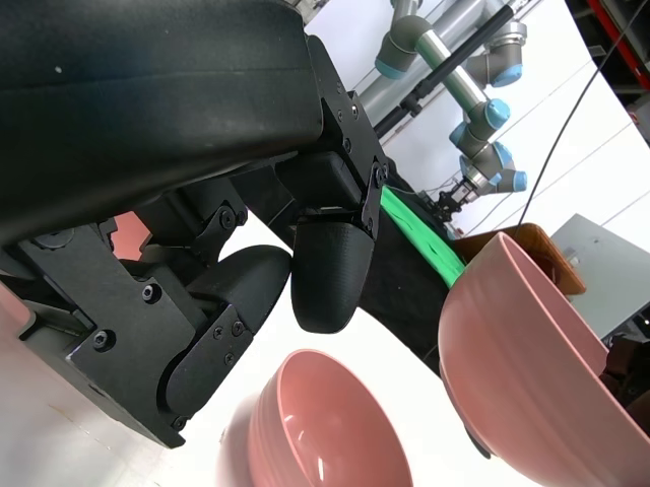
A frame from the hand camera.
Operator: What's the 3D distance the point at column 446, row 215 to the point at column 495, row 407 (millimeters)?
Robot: 1224 mm.
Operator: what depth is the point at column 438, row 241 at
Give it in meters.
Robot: 1.011 m.
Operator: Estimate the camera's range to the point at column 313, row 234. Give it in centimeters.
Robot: 12.6 cm.
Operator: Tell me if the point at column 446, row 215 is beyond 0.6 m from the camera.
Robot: Yes.
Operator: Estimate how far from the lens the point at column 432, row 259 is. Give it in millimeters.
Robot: 830 mm.
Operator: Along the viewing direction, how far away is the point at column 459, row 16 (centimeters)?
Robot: 174.2 cm.
